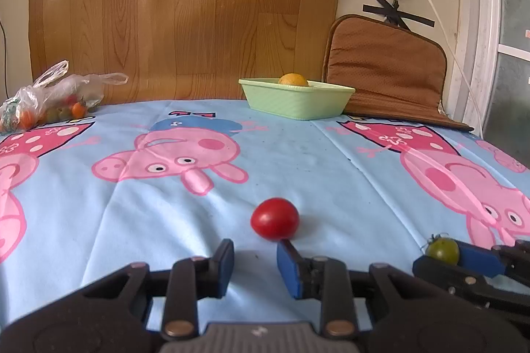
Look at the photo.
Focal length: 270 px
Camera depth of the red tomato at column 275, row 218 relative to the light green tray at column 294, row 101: closer.
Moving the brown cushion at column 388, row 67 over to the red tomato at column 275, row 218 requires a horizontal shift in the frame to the left.
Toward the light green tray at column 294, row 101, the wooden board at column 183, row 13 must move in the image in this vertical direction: down.
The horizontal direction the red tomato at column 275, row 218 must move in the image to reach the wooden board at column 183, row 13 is left.
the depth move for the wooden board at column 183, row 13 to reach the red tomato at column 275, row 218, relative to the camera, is closer
